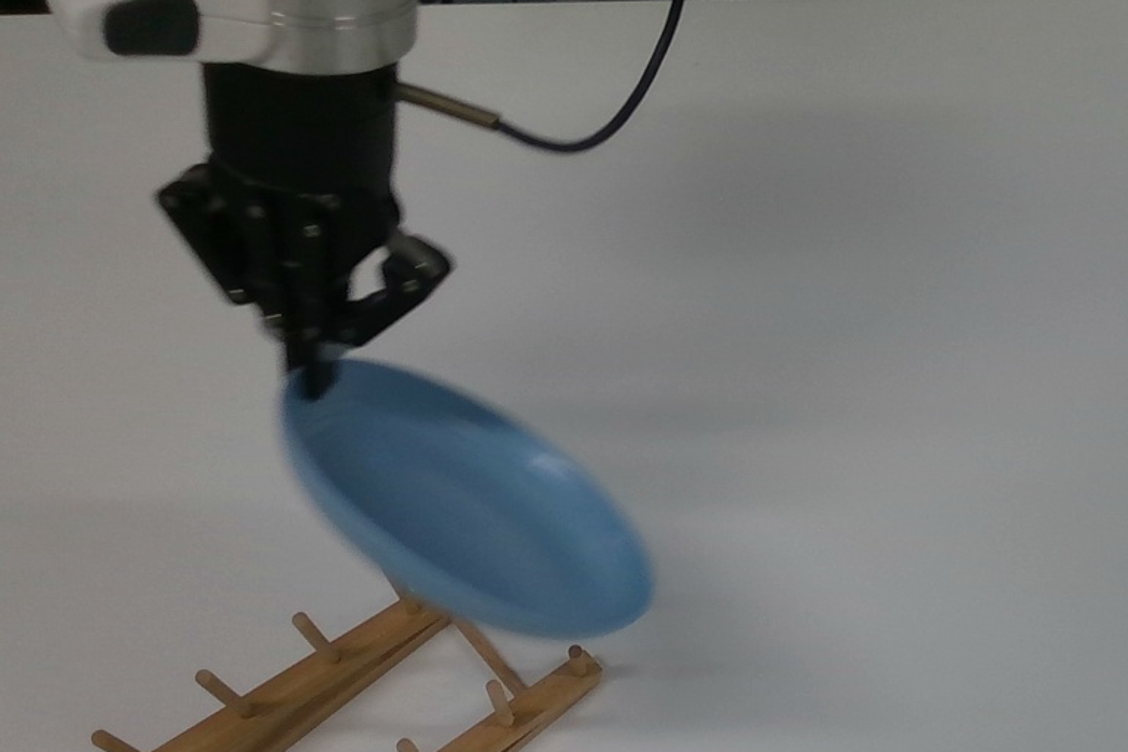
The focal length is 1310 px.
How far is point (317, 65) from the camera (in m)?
0.48
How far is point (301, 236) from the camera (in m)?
0.55
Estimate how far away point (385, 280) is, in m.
0.56
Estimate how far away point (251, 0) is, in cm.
45.6
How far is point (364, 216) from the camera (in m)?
0.54
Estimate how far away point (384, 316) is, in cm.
57.3
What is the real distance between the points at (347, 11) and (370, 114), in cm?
5.0
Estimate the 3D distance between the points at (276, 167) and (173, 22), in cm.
6.8
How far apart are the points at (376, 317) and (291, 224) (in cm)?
5.2
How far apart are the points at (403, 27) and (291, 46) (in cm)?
4.5
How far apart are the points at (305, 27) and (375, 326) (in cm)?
14.5
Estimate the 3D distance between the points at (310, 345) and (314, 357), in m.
0.01
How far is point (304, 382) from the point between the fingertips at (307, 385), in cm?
1.7
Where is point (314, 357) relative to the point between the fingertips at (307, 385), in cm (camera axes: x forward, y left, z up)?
-2.3, -1.1, 1.1
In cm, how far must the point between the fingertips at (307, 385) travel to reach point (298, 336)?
3.0
